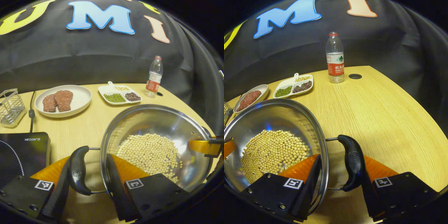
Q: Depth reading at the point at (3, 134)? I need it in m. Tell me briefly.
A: Close to 0.117 m.
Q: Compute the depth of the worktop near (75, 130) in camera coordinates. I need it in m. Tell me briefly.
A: Roughly 0.247 m from the viewpoint.
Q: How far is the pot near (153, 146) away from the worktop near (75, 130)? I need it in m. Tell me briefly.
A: That's roughly 0.210 m.
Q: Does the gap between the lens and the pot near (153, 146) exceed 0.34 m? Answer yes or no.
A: No.
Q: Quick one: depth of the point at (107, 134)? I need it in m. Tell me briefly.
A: That's 0.156 m.
